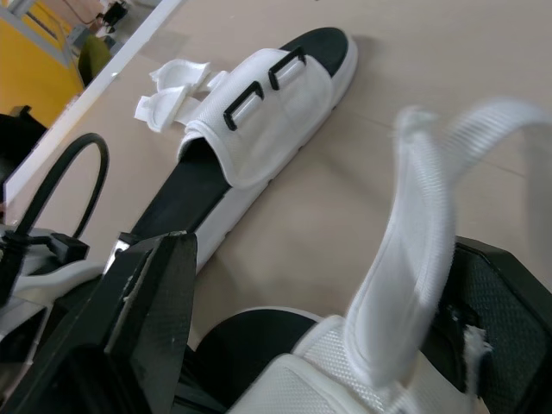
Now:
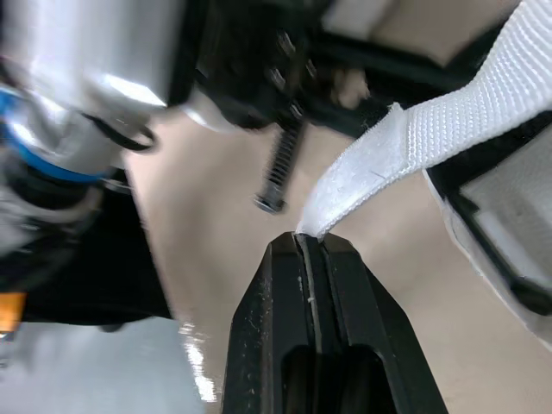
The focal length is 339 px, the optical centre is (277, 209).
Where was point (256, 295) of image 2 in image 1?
on the gripper
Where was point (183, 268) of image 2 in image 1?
out of view
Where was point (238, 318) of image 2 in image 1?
on the gripper
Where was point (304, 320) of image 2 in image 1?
on the gripper
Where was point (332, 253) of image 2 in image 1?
on the gripper
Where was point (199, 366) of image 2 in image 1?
out of view
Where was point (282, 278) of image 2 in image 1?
on the gripper
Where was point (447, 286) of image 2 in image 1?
out of view
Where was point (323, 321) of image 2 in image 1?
on the gripper
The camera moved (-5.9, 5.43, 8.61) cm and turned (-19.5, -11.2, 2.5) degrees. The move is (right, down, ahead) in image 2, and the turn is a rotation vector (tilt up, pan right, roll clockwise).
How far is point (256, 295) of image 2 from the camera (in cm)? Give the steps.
Same point in image 1: it moves with the camera, so can't triangulate
Estimated depth ≈ 6.8 cm
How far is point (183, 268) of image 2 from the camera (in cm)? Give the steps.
Same point in image 1: out of view, so can't triangulate
Estimated depth ≈ 25.6 cm
